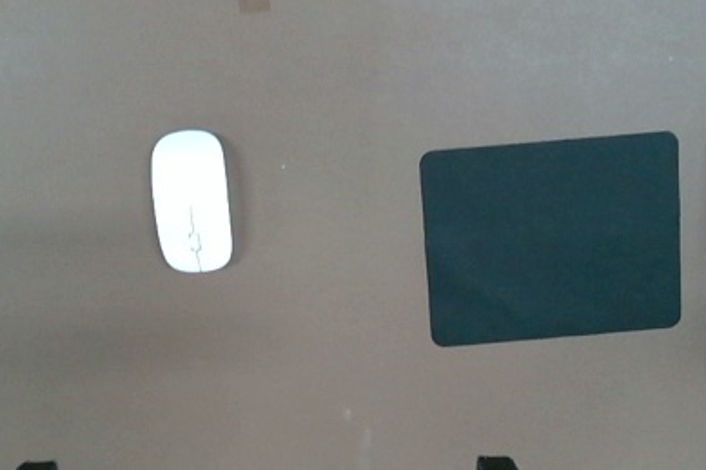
For a 2 cm opening, is the mouse narrow enough?
1) Yes
2) No
2)
Length of the mouse (longest side)?
1) 11.4 cm
2) 6.0 cm
1)
Say the depth of the mouse.
1) 55.9 cm
2) 119.9 cm
1)
